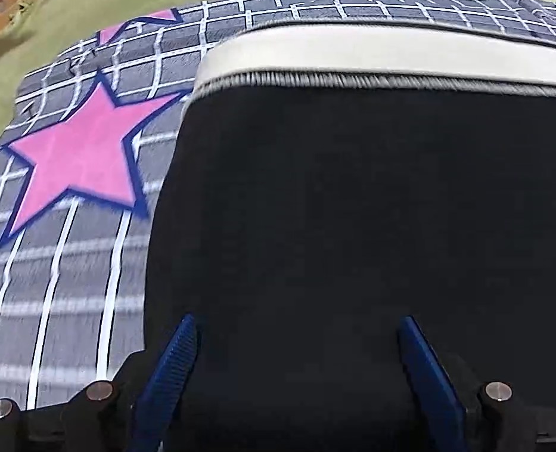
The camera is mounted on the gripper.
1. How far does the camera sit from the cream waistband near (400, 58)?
5.9 inches
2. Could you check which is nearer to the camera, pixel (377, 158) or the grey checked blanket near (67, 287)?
pixel (377, 158)
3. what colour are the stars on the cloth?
pink with dark blue edges
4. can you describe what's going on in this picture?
a black garment with a cream band along its top edge is lying on a grey checked cloth with pink stars. two dark gripper fingers reach in from the bottom of the view, over the garment.
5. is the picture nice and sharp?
not really, it's a bit soft and blurry
